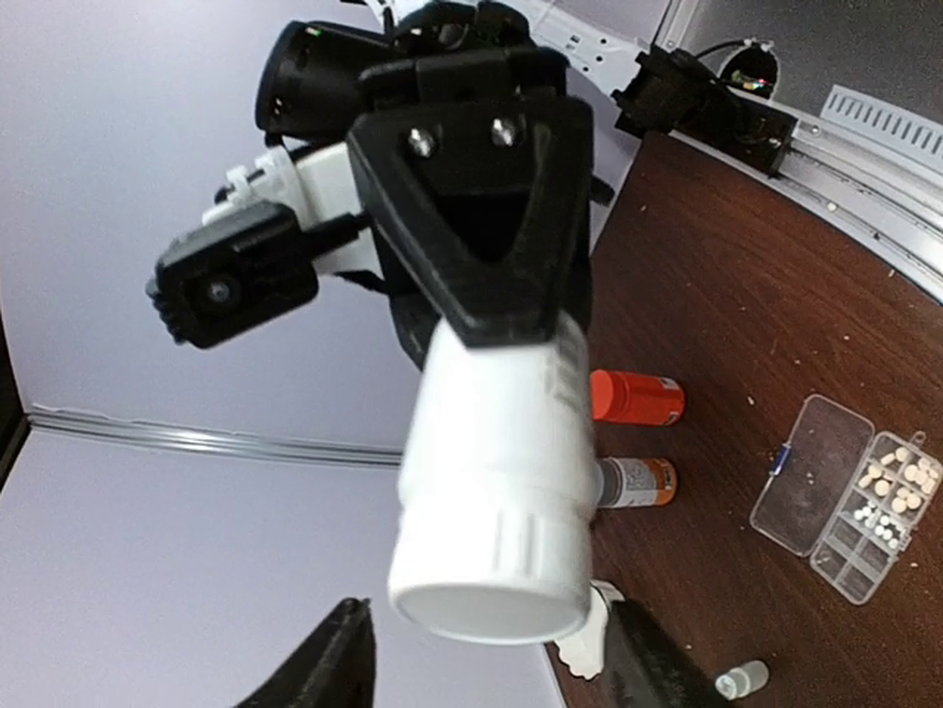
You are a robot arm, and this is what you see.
Prompt: Is the white bottle @ (744,679) left or right of the robot hand?
Response: Relative to my fingers, the white bottle @ (744,679) is on my right.

Prompt: Ignoring left-right and up-down, how far ahead of the fingers along the tool axis is the orange bottle @ (634,398)?
Response: Only counting the approach direction, the orange bottle @ (634,398) is forward of the fingertip plane by 37.2 centimetres.

Prompt: find the forward offset of the white bottle @ (744,679) from the fingertips along the gripper's axis
Response: Along the gripper's pointing direction, the white bottle @ (744,679) lies ahead of the fingertips by 13.8 centimetres.

